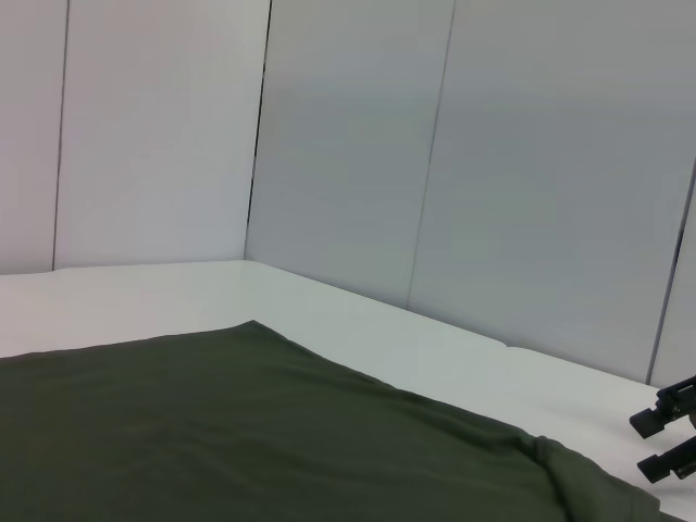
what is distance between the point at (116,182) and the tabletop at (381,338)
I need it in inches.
Around 19.4 inches, point to point.

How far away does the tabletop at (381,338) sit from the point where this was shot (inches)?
The camera is 35.0 inches from the tabletop at (381,338).

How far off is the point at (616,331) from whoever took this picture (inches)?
It's about 34.4 inches away.

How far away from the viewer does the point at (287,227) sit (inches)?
47.9 inches from the camera.

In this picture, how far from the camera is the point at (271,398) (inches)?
I'd say 24.8 inches.

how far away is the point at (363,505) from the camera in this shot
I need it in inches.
Approximately 18.3 inches.

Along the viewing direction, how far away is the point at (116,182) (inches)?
The depth is 41.2 inches.

